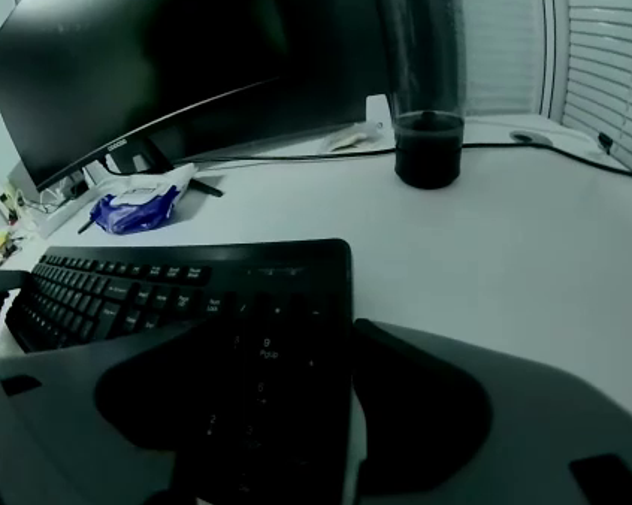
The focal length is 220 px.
How far from the camera would you say point (363, 130) is? No need to be exact. -> approximately 33 centimetres
How far from the camera would you say point (369, 238) is? No need to be exact. -> approximately 19 centimetres
How far from the camera would you say point (457, 59) is? No need to be exact. -> approximately 13 centimetres
How far from the camera would you say point (431, 127) is? No need to be exact. -> approximately 17 centimetres
